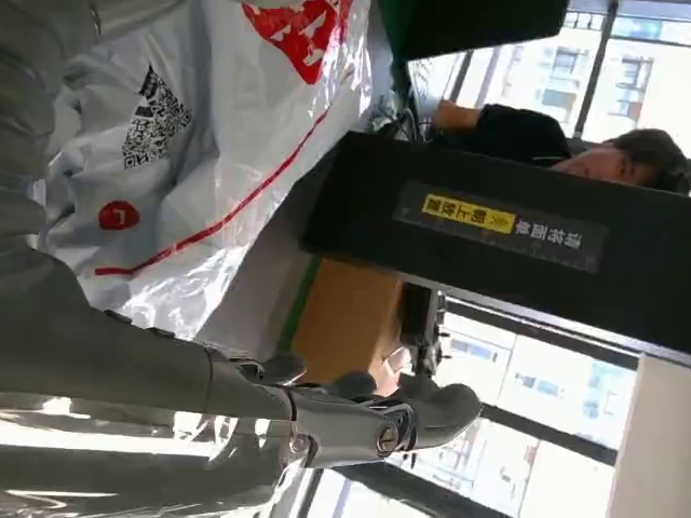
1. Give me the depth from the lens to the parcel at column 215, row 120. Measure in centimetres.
Relative to the camera, the parcel at column 215, row 120 sits at a depth of 23.6 cm.
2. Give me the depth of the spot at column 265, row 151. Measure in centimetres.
Relative to the camera, the spot at column 265, row 151 sits at a depth of 25.7 cm.
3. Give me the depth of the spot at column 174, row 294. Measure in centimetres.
Relative to the camera, the spot at column 174, row 294 sits at a depth of 26.2 cm.
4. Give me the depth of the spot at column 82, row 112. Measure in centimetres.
Relative to the camera, the spot at column 82, row 112 sits at a depth of 19.5 cm.
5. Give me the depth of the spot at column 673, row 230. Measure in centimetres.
Relative to the camera, the spot at column 673, row 230 sits at a depth of 41.9 cm.
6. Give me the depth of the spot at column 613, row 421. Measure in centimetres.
Relative to the camera, the spot at column 613, row 421 sits at a depth of 275.5 cm.
